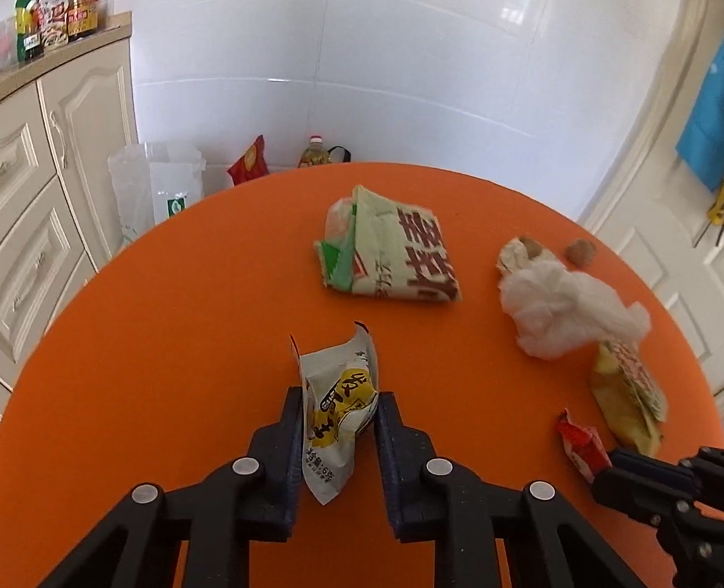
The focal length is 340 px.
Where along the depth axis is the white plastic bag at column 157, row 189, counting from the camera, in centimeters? Maybe 64.0 centimeters.
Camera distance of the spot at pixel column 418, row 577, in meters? 0.099 meters.
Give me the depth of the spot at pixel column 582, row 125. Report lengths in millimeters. Maybe 912 millimeters.
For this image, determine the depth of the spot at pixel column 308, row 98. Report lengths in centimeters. I'd say 81.8 centimeters.
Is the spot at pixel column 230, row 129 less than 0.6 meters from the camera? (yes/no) No
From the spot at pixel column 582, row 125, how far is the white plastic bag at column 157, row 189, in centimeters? Just about 130.1 centimeters.
